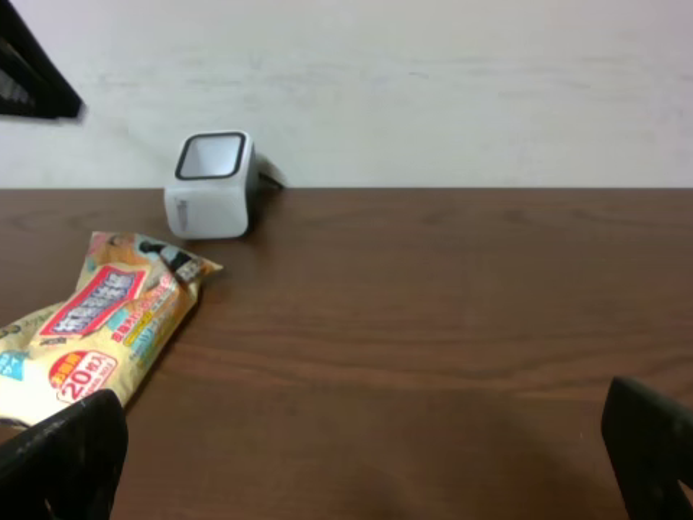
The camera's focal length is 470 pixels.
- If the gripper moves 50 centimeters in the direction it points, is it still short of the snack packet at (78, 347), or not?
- No
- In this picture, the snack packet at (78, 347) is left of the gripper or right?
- Left
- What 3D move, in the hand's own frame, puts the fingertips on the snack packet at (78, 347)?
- 19.1 centimeters to the left; 11.8 centimeters down; 19.2 centimeters forward
